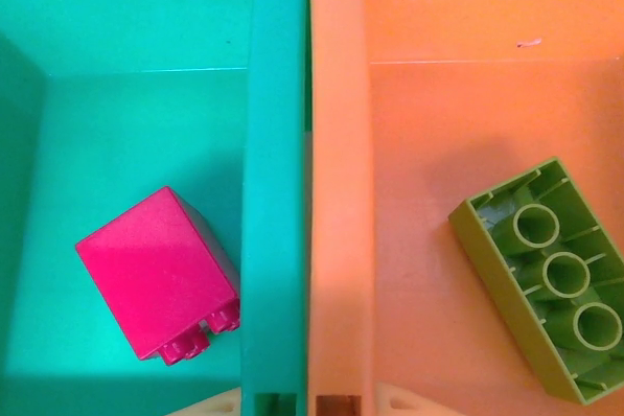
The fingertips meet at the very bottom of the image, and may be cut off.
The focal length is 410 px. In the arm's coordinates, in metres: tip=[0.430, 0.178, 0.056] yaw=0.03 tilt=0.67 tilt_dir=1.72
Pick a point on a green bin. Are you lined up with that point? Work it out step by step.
Green bin: pixel (277, 206)
Spot straight below the gripper: (310, 407)
Error right in the image ≈ -0.002 m
Error up in the image ≈ 0.036 m
Image right, in the arm's axes = (cos(yaw), sin(yaw)) = (cos(0.03), sin(0.03)) = (1.000, 0.030)
Image up, in the arm's axes = (-sin(yaw), cos(yaw)) = (-0.030, 1.000)
Move = error right × image right + error up × image up = -0.002 × (1.000, 0.030) + 0.036 × (-0.030, 1.000) = (-0.003, 0.036) m
Goal = tip + move = (0.430, 0.178) + (-0.003, 0.036) = (0.427, 0.214) m
Length of the move = √((-0.003)² + 0.036²) = 0.036 m
Lined up (within 0.02 m)? 0.036 ≥ 0.02, so no
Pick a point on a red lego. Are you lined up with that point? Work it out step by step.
Red lego: pixel (159, 271)
Spot straight below the gripper: (310, 407)
Error right in the image ≈ -0.042 m
Error up in the image ≈ 0.034 m
Image right, in the arm's axes = (cos(yaw), sin(yaw)) = (cos(0.03), sin(0.03)) = (1.000, 0.030)
Image up, in the arm's axes = (-sin(yaw), cos(yaw)) = (-0.030, 1.000)
Move = error right × image right + error up × image up = -0.042 × (1.000, 0.030) + 0.034 × (-0.030, 1.000) = (-0.043, 0.033) m
Goal = tip + move = (0.430, 0.178) + (-0.043, 0.033) = (0.387, 0.211) m
Length of the move = √((-0.043)² + 0.033²) = 0.054 m
Lined up (within 0.02 m)? 0.054 ≥ 0.02, so no
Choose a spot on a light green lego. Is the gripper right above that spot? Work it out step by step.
Light green lego: pixel (553, 280)
Spot straight below the gripper: (310, 407)
Error right in the image ≈ 0.074 m
Error up in the image ≈ 0.033 m
Image right, in the arm's axes = (cos(yaw), sin(yaw)) = (cos(0.03), sin(0.03)) = (1.000, 0.030)
Image up, in the arm's axes = (-sin(yaw), cos(yaw)) = (-0.030, 1.000)
Move = error right × image right + error up × image up = 0.074 × (1.000, 0.030) + 0.033 × (-0.030, 1.000) = (0.073, 0.035) m
Goal = tip + move = (0.430, 0.178) + (0.073, 0.035) = (0.503, 0.213) m
Length of the move = √(0.073² + 0.035²) = 0.081 m
Lined up (within 0.02 m)? 0.081 ≥ 0.02, so no
